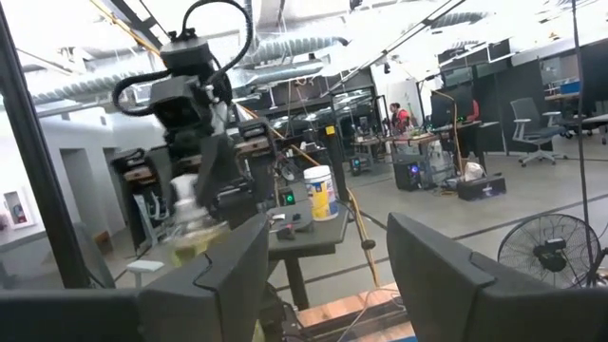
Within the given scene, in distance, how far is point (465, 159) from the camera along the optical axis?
14.968ft

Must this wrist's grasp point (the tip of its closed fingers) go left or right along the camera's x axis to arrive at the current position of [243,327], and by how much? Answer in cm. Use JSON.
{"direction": "left", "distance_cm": 2.4}

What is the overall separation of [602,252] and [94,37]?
5077mm

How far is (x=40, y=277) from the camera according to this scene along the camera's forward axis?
1.578 meters

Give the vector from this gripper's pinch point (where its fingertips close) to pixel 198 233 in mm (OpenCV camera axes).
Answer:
(-103, 36, 166)

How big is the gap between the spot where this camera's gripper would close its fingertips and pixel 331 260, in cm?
325.8

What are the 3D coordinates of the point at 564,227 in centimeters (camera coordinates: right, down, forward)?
(150.2, 31.2, 173.4)

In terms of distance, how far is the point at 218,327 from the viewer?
5.7 cm

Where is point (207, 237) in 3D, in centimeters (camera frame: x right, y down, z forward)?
(-8.4, 5.8, 27.6)

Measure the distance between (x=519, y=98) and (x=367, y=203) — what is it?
313.1 cm

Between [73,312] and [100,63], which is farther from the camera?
[100,63]

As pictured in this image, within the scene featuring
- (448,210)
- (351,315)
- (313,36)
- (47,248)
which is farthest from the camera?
(313,36)

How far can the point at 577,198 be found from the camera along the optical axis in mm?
3314

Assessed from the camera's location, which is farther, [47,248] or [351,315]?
[47,248]

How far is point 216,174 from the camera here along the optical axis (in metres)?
0.318

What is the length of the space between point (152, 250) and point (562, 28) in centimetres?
728.6

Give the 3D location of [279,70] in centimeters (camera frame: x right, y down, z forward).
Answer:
(-38.3, -182.3, 549.4)

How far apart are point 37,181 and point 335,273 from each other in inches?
105.13

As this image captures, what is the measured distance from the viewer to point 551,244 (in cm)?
173.8

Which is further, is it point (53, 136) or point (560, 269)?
point (53, 136)

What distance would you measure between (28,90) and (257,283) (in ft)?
2.513

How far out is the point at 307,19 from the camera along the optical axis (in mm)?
4575

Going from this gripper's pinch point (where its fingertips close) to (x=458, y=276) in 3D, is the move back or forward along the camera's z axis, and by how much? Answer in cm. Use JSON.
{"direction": "back", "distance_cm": 4.2}

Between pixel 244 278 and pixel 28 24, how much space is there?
14.454 feet

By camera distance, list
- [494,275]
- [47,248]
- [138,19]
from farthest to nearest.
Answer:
[138,19] → [47,248] → [494,275]

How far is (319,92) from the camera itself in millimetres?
5963

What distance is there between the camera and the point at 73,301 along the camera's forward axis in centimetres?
3.4
